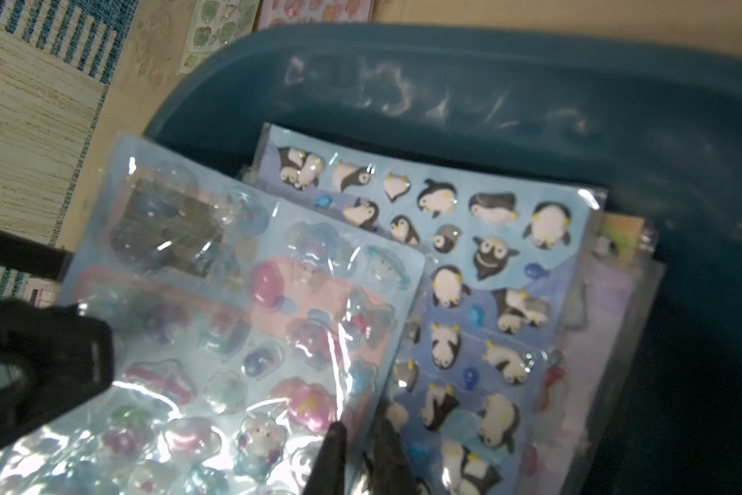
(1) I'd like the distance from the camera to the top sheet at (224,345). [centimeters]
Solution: 10.8 centimeters
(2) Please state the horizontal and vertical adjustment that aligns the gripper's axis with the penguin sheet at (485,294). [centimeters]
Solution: right 3.1 centimeters and up 4.0 centimeters
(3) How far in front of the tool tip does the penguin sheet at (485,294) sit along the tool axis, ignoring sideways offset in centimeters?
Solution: 1.1 centimeters
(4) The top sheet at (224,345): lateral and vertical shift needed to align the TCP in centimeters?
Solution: left 4.4 centimeters and up 1.5 centimeters
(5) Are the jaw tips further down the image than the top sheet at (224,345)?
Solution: yes
